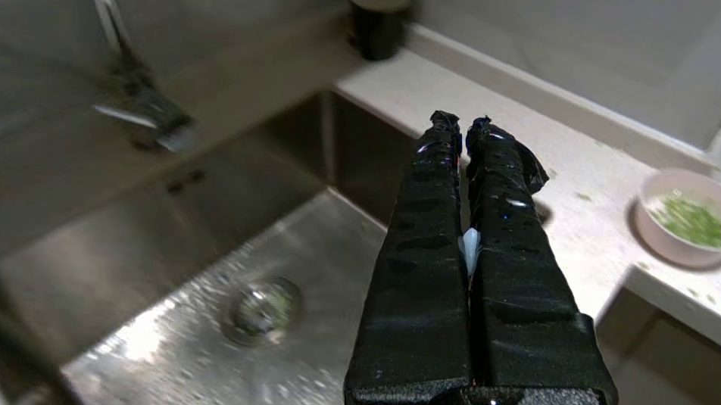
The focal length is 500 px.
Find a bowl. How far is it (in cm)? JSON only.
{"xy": [698, 187], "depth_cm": 58.2}
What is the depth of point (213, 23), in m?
0.683
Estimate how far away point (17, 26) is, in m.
0.503
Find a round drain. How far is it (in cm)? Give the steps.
Position in the image: (263, 308)
Endpoints: (237, 342), (287, 280)
Apparent size = √((287 - 237)² + (342 - 280)²) = 80 px
Physical size ≈ 11.0 cm
Distance from the camera = focal length · physical size / apparent size = 500 · 11.0 / 80 = 68.8 cm
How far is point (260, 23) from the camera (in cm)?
74.8
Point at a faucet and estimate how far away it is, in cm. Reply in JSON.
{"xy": [159, 121], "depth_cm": 53.7}
